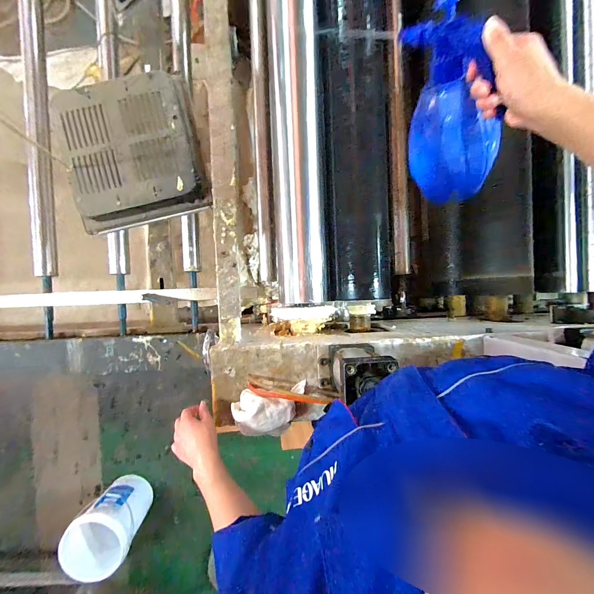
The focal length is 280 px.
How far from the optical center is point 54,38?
5.095ft

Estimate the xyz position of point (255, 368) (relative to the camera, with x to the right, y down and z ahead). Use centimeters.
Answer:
(-9.5, 16.1, 63.5)

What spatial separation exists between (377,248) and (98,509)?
6.225 ft

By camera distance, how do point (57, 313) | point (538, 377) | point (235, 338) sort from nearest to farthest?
point (538, 377) → point (235, 338) → point (57, 313)

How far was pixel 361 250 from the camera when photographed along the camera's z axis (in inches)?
32.35

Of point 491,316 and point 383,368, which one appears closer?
point 383,368

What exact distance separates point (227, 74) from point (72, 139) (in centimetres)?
35.6

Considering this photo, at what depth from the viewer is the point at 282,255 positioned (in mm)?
830

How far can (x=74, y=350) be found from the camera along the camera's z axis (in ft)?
2.993

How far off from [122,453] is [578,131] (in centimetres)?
228.7

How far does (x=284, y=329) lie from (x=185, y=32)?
1061 mm

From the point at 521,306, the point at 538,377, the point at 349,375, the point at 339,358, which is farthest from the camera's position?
the point at 521,306

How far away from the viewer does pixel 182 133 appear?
59.3 centimetres

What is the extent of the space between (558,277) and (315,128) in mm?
923

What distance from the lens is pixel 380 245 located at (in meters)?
0.833

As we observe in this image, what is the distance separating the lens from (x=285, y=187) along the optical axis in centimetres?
81.9

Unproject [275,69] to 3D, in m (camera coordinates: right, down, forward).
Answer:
(-0.061, -0.649, 0.800)

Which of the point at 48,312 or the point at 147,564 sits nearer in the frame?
the point at 48,312

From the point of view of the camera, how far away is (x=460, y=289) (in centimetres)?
104.6

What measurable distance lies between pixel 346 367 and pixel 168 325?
0.797 m

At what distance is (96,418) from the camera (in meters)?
1.736

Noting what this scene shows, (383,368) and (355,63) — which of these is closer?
(383,368)

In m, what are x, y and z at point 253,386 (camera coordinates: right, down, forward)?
(-0.097, 0.199, 0.624)
